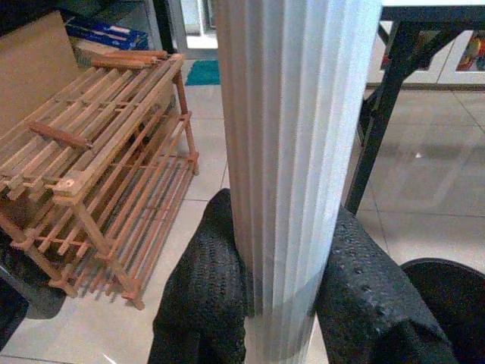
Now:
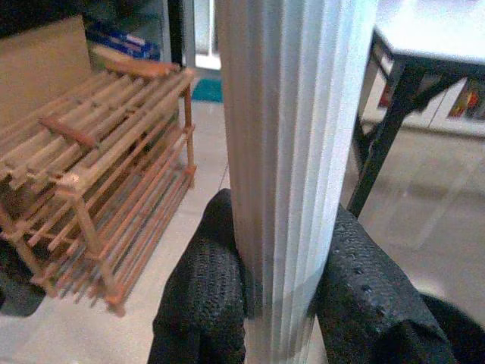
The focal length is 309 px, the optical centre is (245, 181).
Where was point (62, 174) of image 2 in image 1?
[58, 180]
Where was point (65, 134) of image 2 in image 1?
[57, 138]
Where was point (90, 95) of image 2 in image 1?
[79, 94]
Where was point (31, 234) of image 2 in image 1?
[40, 241]
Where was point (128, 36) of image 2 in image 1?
[112, 28]
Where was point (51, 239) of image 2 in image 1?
[60, 243]
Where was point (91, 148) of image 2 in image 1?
[84, 149]
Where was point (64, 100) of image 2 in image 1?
[53, 103]
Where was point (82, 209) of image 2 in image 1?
[83, 213]
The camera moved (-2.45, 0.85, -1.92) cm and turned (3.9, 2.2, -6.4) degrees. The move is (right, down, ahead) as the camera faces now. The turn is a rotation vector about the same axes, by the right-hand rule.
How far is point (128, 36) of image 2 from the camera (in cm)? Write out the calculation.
In image 1: (112, 28)
Lens distortion: small
Without the rotation = (112, 28) rotated by (-3.9, -2.2, 6.4) degrees = (119, 37)
Shift in x = 119 − 128 = -9 px, too small to triangulate
Depth ≈ 110.9 cm
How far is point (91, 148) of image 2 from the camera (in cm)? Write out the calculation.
In image 1: (84, 149)
Lens distortion: small
Without the rotation = (84, 149) rotated by (-3.9, -2.2, 6.4) degrees = (73, 151)
Shift in x = 73 − 91 = -18 px
Pixels from centre = 73 − 245 = -172 px
Depth = (focal length × move right − pixels from centre × move ahead) ÷ shift = (309 × (-2.45) − (-172) × (-1.92)) ÷ (-18) = (-757.05 − 330.24) ÷ (-18) = -1087.29 ÷ (-18) = 60.4 cm
